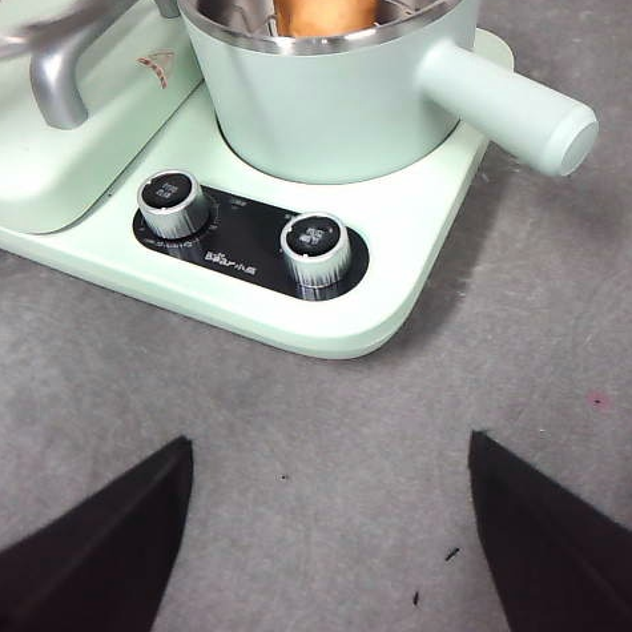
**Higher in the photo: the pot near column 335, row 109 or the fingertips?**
The pot near column 335, row 109

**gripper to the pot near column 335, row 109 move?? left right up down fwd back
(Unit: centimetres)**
Right 0.4 centimeters, up 5.8 centimeters, forward 20.2 centimeters

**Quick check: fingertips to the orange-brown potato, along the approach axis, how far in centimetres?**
23.2 centimeters

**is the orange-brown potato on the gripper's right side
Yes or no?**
No

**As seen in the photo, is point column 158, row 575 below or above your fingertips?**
Below

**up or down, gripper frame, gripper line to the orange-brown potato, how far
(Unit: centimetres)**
Up 10.2 centimeters

